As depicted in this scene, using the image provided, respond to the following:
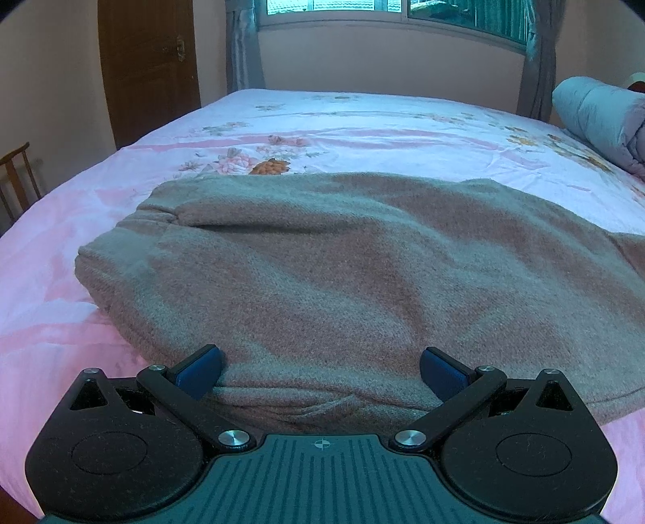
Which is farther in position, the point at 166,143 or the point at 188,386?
the point at 166,143

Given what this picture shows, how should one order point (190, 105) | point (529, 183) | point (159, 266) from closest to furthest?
point (159, 266)
point (529, 183)
point (190, 105)

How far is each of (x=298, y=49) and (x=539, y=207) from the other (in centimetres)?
167.9

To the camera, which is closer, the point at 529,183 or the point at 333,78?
the point at 529,183

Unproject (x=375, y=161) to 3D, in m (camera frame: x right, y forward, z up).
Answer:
(0.072, 0.376, 0.158)

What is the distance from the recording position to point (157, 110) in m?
1.621

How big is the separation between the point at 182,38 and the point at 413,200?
2048 millimetres

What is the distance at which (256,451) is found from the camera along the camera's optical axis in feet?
0.190

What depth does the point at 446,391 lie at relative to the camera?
107 mm

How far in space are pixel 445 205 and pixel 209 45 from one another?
6.299 ft

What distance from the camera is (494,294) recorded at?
6.45 inches

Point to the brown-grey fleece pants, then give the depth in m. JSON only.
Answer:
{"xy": [342, 275], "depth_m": 0.178}

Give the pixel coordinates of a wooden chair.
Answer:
(16,177)

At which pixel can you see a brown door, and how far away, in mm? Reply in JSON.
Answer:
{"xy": [149, 69], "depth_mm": 1425}

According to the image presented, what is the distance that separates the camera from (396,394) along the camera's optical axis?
119 mm

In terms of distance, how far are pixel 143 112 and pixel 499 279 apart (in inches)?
91.73

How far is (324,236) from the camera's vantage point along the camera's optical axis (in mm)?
198

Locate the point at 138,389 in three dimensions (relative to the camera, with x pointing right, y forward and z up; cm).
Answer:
(-5.9, 8.0, -3.5)

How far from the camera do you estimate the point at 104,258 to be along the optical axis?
157 mm

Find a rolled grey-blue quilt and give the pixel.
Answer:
(596, 116)

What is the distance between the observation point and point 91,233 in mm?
257
